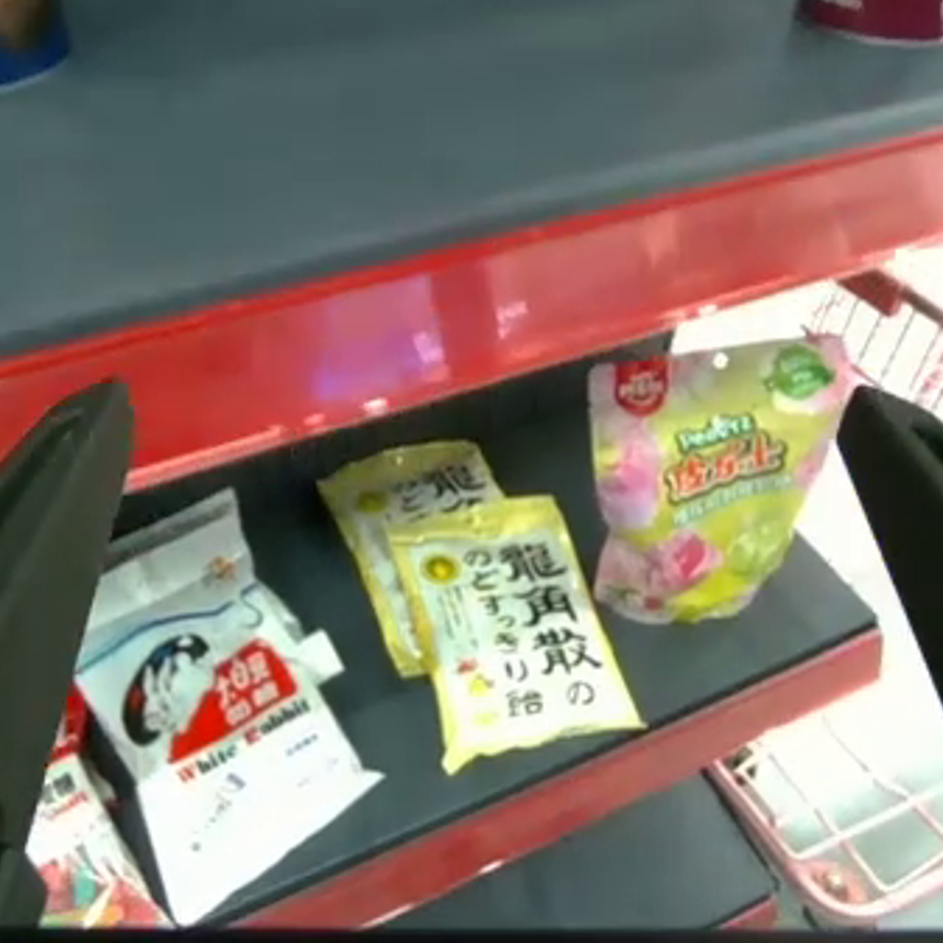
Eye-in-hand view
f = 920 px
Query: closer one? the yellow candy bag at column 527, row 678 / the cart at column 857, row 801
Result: yellow candy bag
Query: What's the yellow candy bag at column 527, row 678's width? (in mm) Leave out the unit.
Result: 119
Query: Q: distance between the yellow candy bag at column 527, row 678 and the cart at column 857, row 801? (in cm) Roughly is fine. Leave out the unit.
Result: 62
